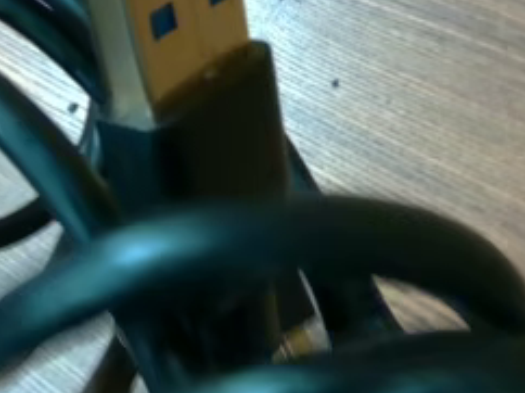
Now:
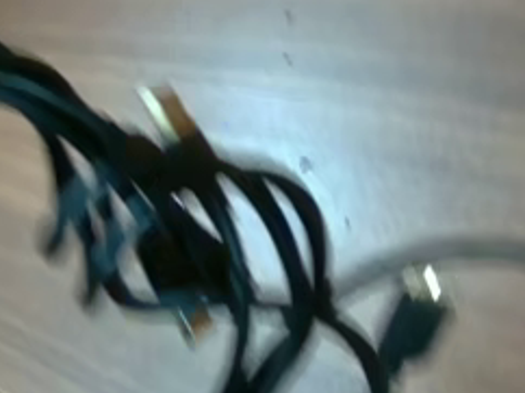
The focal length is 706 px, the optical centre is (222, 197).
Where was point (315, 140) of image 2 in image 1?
out of view
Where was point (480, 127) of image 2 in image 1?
out of view
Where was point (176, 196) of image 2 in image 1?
moved
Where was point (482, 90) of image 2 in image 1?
out of view
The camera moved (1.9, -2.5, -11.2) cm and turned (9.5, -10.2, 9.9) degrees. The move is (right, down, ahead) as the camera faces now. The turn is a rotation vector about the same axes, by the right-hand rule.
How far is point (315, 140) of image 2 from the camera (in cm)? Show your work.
Match in image 1: out of view, so can't triangulate
Depth ≈ 40.9 cm
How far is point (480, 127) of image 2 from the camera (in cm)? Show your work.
Match in image 1: out of view, so can't triangulate
Depth ≈ 35.8 cm
